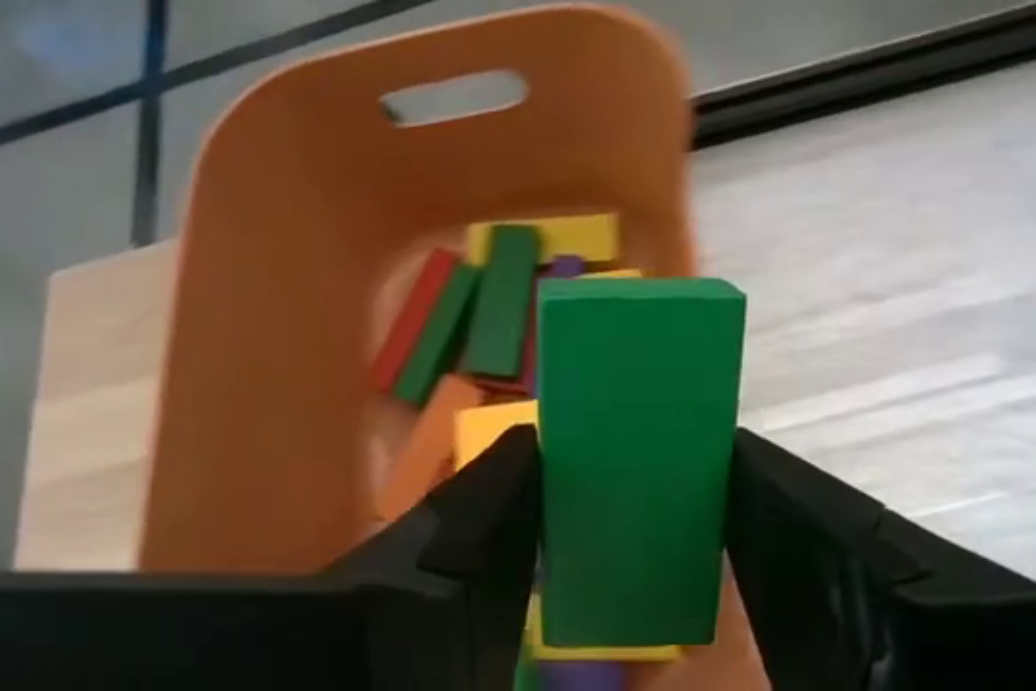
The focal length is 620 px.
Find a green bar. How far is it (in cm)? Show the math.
Position in the image: (426, 363)
Opposite edges: (409, 402), (474, 270)
Span in pixels = sqrt((474 - 409)^2 + (402 - 270)^2) = 147 px
True span ≈ 7.1 cm
Depth = focal length * true span / span in pixels = 620 * 7.1 / 147 = 29.9 cm
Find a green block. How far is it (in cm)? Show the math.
Position in the image: (639, 336)
Opposite edges: (543, 462), (728, 462)
Span in pixels = 728 - 543 = 185 px
True span ≈ 2.8 cm
Depth = focal length * true span / span in pixels = 620 * 2.8 / 185 = 9.4 cm
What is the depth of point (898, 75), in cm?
31.4
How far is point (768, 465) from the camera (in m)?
0.086
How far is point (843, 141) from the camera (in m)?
0.323
